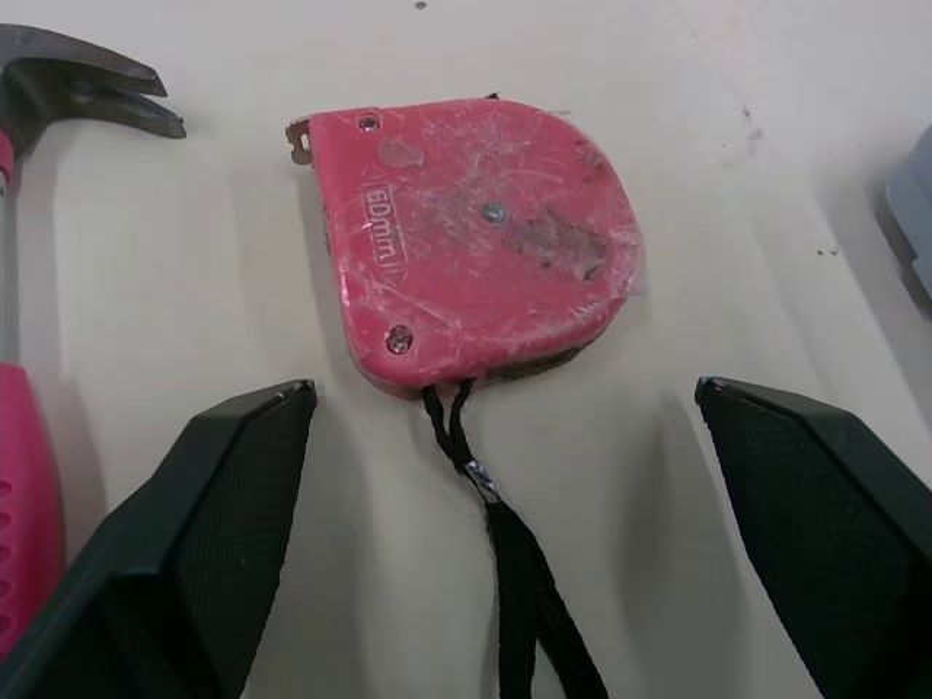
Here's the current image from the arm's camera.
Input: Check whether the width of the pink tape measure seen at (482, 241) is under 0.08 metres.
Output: Yep.
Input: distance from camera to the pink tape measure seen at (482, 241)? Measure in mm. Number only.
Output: 100
